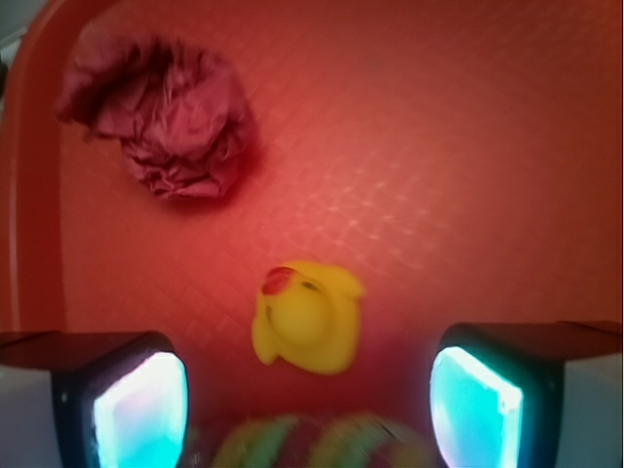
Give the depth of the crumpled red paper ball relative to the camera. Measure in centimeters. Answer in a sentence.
Its depth is about 9.2cm.
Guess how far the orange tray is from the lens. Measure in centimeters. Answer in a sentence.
That's 11.4cm.
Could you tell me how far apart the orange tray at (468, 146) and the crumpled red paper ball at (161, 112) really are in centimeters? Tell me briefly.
Close to 10.5cm.
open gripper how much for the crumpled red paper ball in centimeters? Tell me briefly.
5.1cm wide.
